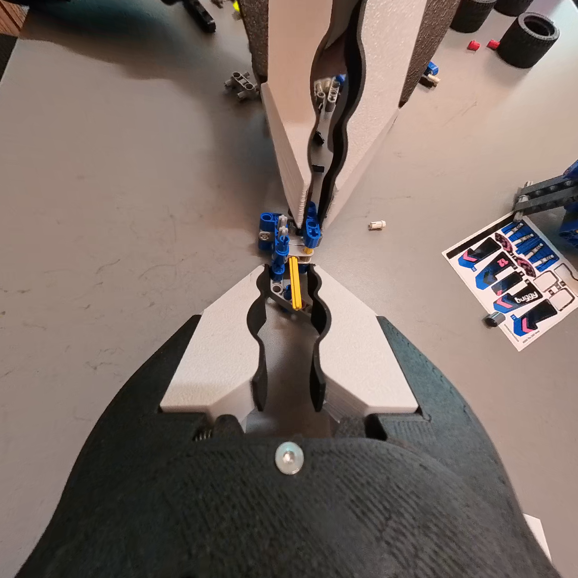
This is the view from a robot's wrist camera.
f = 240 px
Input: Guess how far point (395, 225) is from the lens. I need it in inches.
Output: 7.0
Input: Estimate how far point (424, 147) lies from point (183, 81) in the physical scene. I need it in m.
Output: 0.208
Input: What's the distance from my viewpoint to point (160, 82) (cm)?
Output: 19.9
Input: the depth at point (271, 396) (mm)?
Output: 137
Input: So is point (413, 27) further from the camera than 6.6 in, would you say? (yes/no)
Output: No
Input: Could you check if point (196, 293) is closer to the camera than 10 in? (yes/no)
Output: Yes
